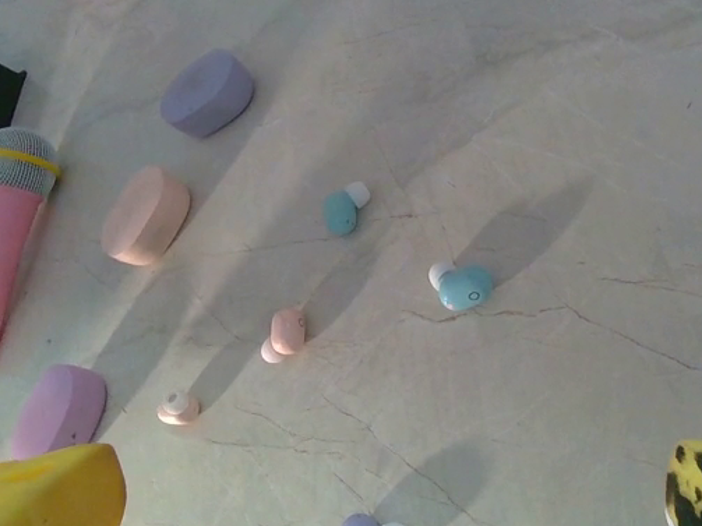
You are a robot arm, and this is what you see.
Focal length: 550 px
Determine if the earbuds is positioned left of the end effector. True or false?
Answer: true
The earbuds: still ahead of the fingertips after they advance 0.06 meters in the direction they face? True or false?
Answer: true
